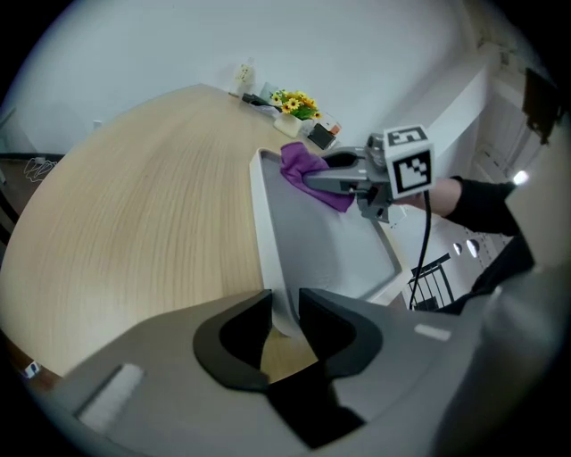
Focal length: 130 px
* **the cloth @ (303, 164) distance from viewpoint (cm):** 20.1
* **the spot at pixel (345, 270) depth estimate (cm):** 18.3
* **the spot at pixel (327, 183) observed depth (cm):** 20.0
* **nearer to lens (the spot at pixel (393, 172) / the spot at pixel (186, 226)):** spot at pixel (186, 226)
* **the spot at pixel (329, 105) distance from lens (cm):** 67.8
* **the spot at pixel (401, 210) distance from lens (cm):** 138.3
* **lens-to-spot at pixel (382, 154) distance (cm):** 15.3
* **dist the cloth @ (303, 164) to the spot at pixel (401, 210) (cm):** 185.3
